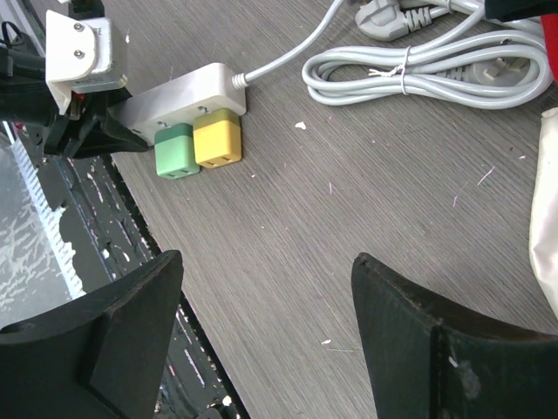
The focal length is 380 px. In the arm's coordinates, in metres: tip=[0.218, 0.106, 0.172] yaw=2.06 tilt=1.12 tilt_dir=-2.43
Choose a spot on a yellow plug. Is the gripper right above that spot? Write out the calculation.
Yellow plug: pixel (218, 124)
Going straight down, the gripper lands at: (357, 274)
Offset right in the picture: about -0.114 m
Offset up in the picture: about 0.138 m
Picture right, in the arm's axes = (cos(yaw), sin(yaw)) = (cos(2.06), sin(2.06)) = (-0.470, 0.883)
Picture up, in the arm's axes = (-sin(yaw), cos(yaw)) = (-0.883, -0.470)
Move = offset right * picture right + offset up * picture up = -0.114 * (-0.470, 0.883) + 0.138 * (-0.883, -0.470) = (-0.068, -0.166) m
Target = tip + move = (0.218, 0.106) + (-0.068, -0.166) = (0.150, -0.060) m
Distance to move = sqrt((-0.068)^2 + (-0.166)^2) = 0.179 m
Lined up (within 0.02 m)? 0.179 >= 0.02, so no
